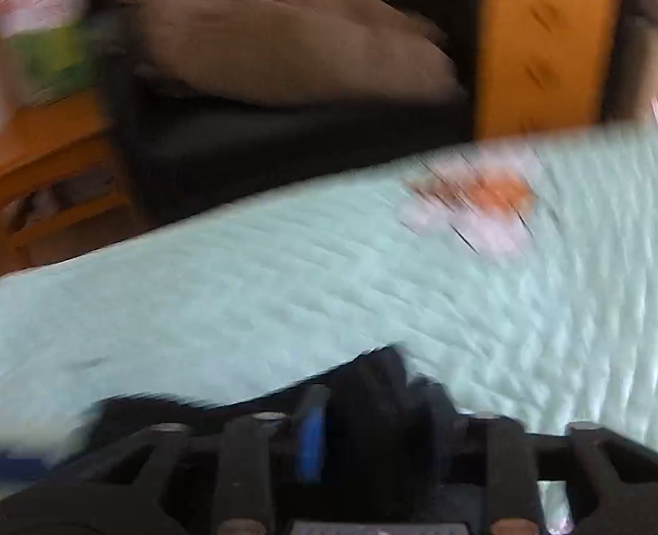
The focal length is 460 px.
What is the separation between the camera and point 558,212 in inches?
12.58

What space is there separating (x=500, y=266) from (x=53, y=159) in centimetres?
110.1

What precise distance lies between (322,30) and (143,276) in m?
0.507

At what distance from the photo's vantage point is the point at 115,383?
260 mm

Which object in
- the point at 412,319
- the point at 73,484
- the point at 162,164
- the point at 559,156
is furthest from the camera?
the point at 162,164

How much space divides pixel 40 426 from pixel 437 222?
304 mm

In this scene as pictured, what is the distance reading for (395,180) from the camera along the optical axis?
0.365 meters

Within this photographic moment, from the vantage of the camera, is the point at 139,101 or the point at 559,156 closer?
the point at 559,156

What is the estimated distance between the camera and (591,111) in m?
1.055

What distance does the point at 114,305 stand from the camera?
30.4cm

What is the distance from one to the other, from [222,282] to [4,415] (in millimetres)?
184

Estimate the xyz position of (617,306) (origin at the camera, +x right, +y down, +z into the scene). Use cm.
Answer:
(18.4, 2.4, 25.5)

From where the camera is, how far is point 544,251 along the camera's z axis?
29.4cm

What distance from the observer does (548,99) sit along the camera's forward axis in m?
1.013

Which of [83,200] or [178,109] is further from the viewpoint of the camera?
[83,200]

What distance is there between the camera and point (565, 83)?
986mm

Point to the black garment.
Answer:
(380, 378)

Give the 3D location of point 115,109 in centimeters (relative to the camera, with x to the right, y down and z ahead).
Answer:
(-32.5, -23.6, 61.6)
